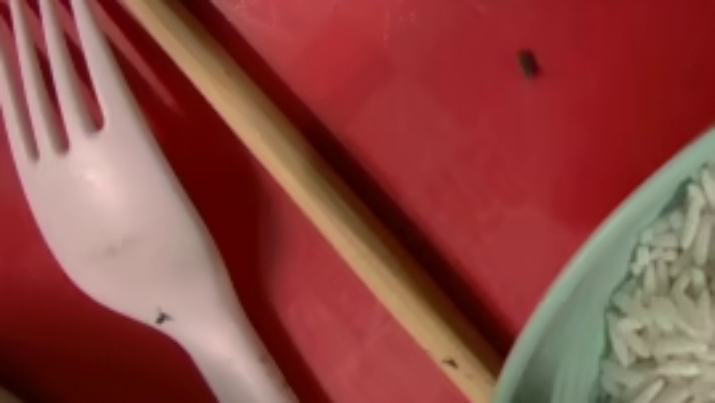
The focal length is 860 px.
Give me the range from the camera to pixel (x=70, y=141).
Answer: 0.129 meters.
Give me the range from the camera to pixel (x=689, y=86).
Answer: 0.101 meters.
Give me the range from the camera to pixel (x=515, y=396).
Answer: 0.086 meters.
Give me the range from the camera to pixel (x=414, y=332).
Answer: 0.124 meters.
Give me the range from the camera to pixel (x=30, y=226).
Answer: 0.147 meters.
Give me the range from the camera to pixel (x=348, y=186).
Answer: 0.123 meters.
